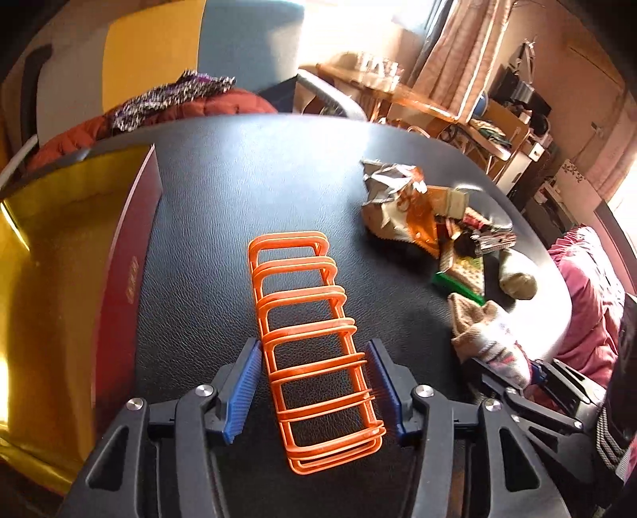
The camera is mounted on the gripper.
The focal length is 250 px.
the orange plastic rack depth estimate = 8.9cm
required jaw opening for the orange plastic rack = 4.5cm
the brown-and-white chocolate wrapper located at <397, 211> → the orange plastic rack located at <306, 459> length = 21.4cm
